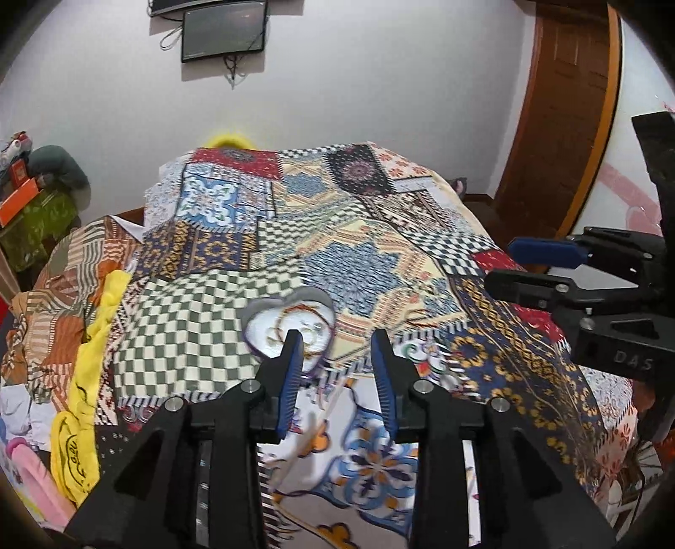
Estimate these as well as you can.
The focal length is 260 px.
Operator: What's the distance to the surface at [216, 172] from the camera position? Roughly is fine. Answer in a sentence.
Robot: The surface at [216, 172] has a depth from the camera of 50 centimeters.
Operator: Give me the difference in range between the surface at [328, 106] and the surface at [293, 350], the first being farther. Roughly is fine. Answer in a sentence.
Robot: The difference in camera distance, the surface at [328, 106] minus the surface at [293, 350], is 109 centimeters.
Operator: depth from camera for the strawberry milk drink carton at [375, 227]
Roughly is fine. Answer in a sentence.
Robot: No strawberry milk drink carton in view, so I can't say.
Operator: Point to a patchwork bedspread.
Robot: [379, 262]
